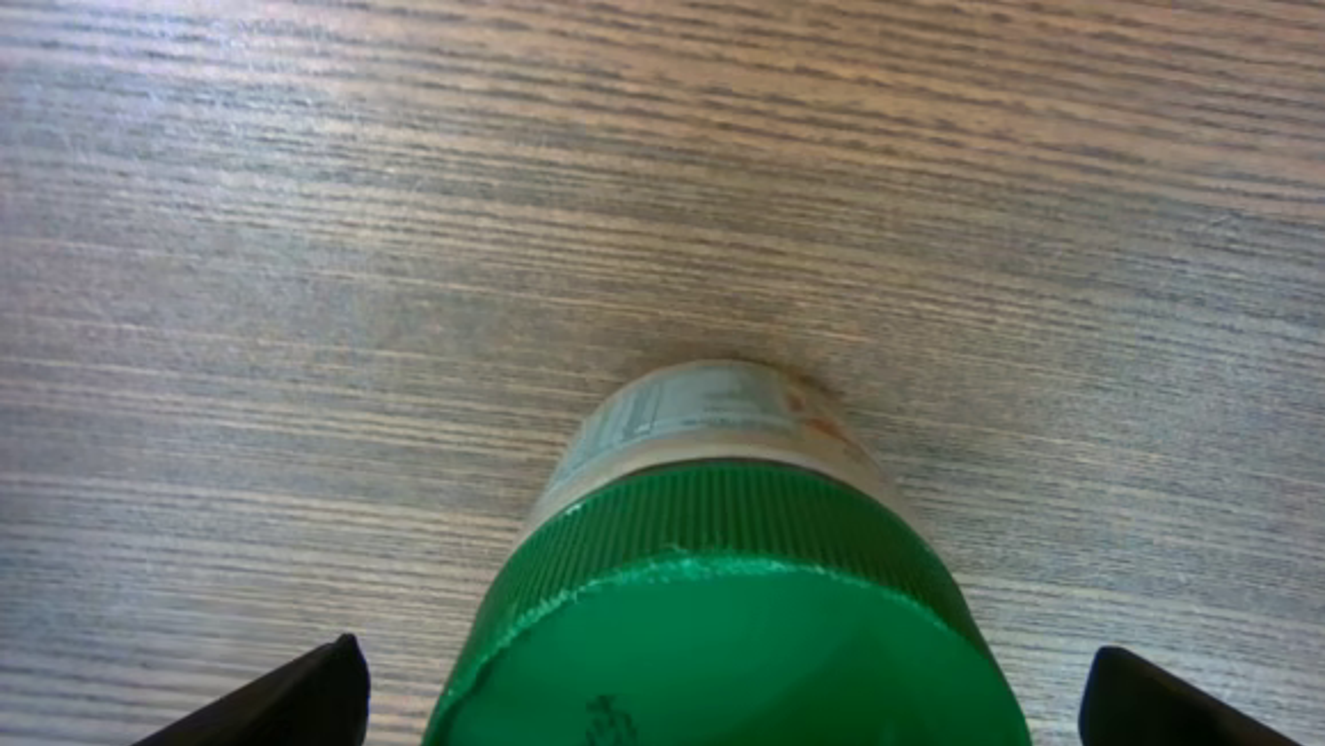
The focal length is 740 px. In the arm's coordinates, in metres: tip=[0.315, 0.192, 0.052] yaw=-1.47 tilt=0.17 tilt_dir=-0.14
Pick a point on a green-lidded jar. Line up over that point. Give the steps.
Green-lidded jar: pixel (724, 667)
Spot straight below the gripper: (723, 682)
Error right in the picture ≈ 0.000 m
Error up in the picture ≈ 0.017 m
Picture right, in the arm's axes = (cos(yaw), sin(yaw)) = (cos(-1.47), sin(-1.47)) = (0.101, -0.995)
Picture up, in the arm's axes = (-sin(yaw), cos(yaw)) = (0.995, 0.101)
Move = error right × picture right + error up × picture up = 0.000 × (0.101, -0.995) + 0.017 × (0.995, 0.101) = (0.017, 0.002) m
Goal = tip + move = (0.315, 0.192) + (0.017, 0.002) = (0.332, 0.194) m
Length of the move = √(0.017² + 0.002²) = 0.017 m
Lined up to begin with (within 0.02 m)? 0.017 < 0.02, so yes
